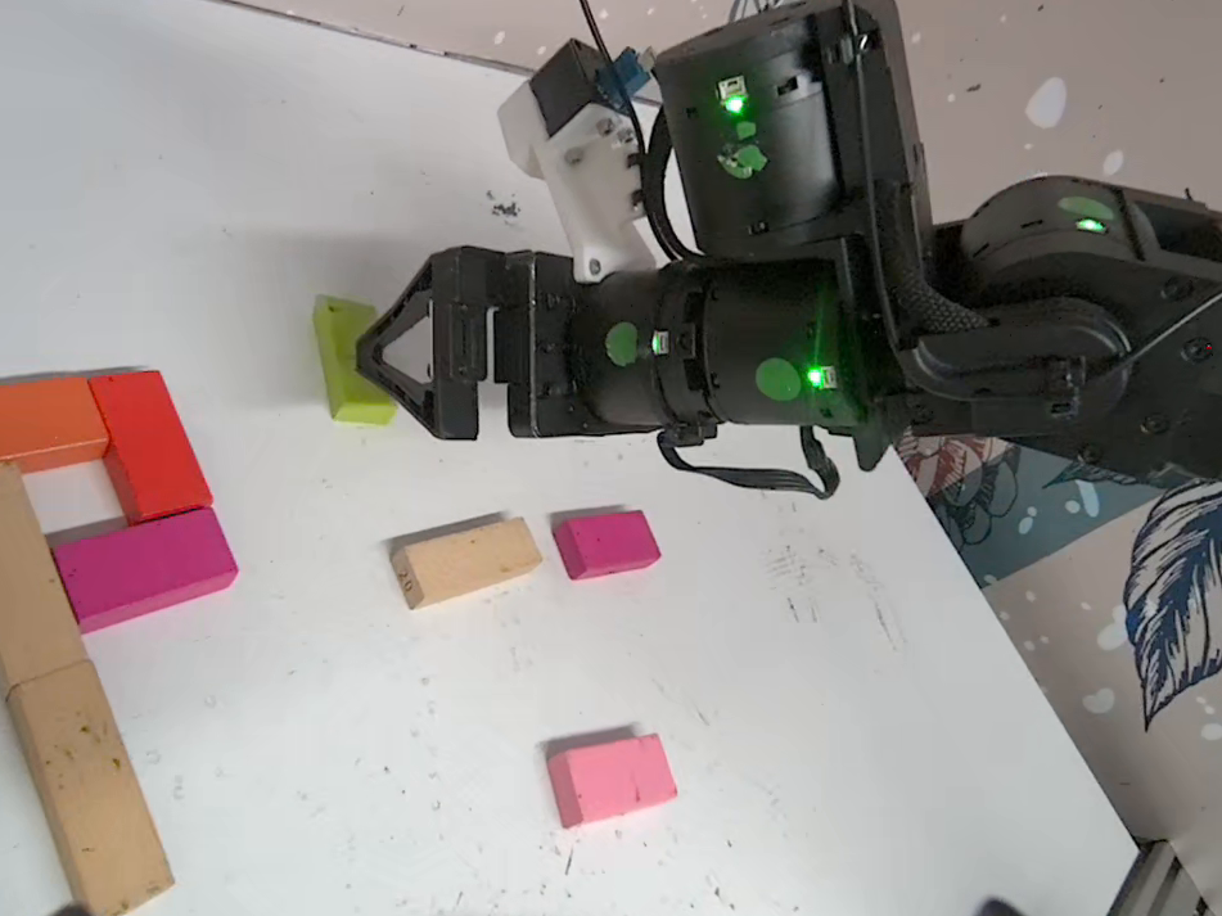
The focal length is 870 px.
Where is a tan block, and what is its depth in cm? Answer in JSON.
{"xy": [84, 775], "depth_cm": 27.5}
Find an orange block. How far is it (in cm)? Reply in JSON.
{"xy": [23, 422], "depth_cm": 31.9}
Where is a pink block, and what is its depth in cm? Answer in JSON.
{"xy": [161, 560], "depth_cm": 32.3}
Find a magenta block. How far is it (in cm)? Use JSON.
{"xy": [605, 545], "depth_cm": 46.7}
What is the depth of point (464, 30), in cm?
69.1
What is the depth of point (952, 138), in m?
0.743
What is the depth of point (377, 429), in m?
0.436
